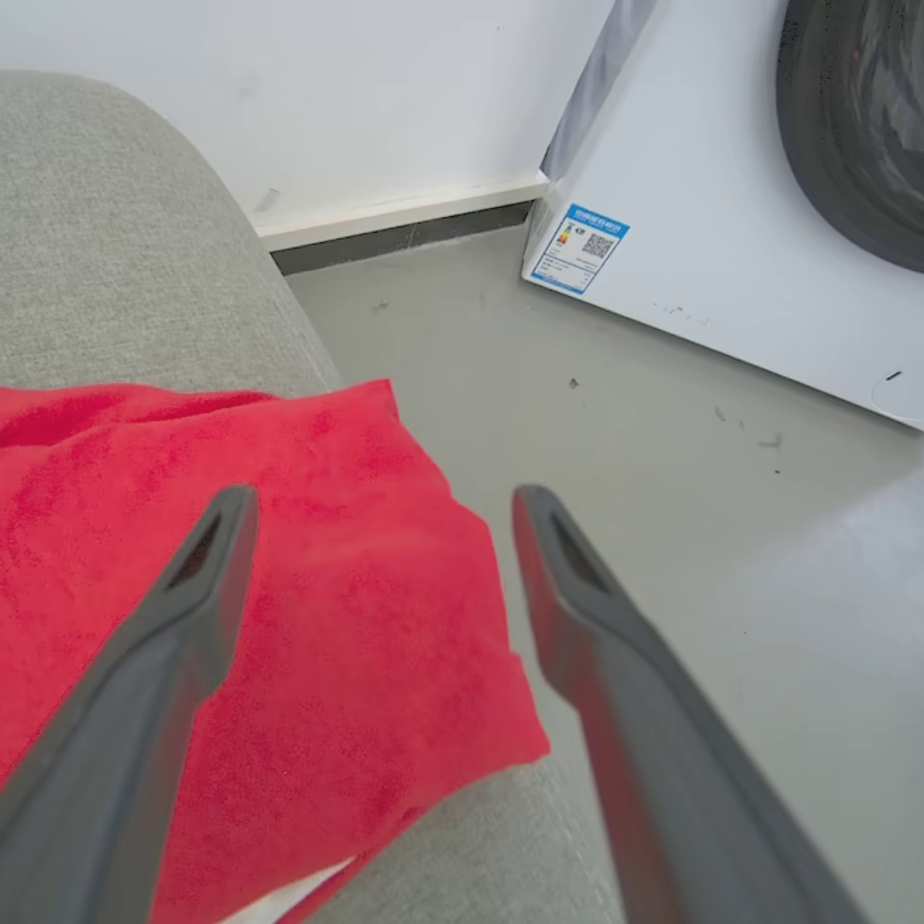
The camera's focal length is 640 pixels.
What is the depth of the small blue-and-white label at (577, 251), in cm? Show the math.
Real size ≈ 10.6 cm
Edges: (554, 288), (601, 214)
Size in pixels = sqrt((601 - 554)^2 + (288 - 214)^2) = 88 px
Depth = focal length * real size / size in pixels = 640 * 10.6 / 88 = 77.1 cm
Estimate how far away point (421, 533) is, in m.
0.188
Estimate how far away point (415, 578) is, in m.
0.178
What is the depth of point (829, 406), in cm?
90.4
